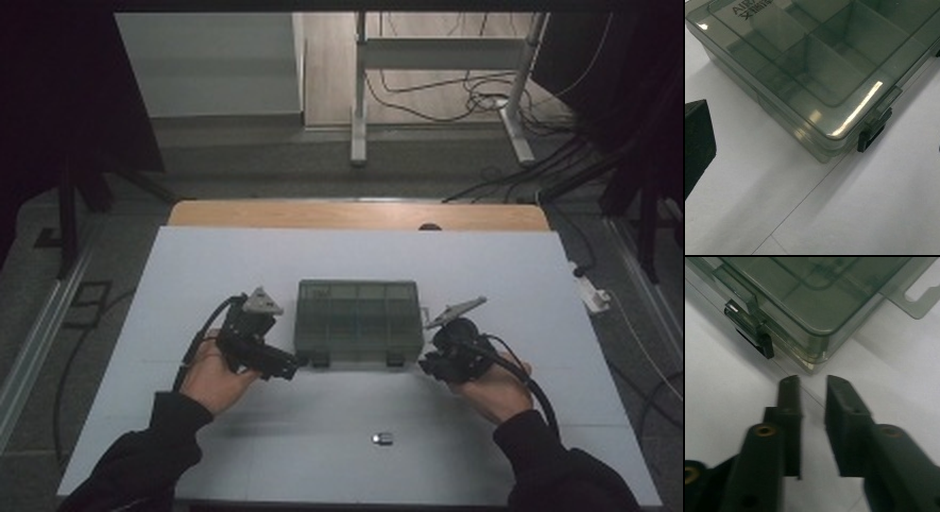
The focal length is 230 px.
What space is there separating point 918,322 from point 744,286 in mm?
102

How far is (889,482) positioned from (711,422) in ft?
0.330

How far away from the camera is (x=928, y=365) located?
136 mm

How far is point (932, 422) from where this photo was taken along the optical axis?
0.129 m

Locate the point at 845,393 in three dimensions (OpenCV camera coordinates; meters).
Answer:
(0.012, 0.003, 0.088)

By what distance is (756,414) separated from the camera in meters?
0.126

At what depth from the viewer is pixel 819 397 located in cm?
12.9

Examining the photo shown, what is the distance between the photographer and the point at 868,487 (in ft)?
0.232

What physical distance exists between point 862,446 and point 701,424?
0.092m

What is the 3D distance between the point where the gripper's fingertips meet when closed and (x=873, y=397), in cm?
3.9

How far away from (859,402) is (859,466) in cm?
2.1

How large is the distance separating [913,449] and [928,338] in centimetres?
9.6

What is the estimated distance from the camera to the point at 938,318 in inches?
5.61

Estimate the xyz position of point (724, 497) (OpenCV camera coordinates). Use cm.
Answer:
(-1.8, 2.4, 4.6)

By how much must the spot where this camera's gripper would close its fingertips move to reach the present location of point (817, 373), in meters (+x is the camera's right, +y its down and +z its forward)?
(0.004, -0.013, 0.019)

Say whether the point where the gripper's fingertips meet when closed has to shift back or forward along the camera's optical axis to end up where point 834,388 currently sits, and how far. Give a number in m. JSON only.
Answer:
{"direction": "back", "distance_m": 0.022}

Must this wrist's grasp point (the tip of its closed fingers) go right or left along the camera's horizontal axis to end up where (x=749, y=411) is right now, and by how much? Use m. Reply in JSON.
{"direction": "left", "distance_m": 0.034}

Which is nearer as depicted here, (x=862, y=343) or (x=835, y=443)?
(x=835, y=443)

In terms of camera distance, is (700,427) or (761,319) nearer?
(761,319)

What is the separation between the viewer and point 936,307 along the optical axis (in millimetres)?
144

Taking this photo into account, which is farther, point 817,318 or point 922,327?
point 922,327

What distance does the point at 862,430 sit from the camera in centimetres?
7.5

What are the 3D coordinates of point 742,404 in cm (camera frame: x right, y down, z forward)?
(-3.9, 1.1, 12.7)

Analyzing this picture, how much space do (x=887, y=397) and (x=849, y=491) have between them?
5.3 centimetres

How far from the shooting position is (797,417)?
0.073m
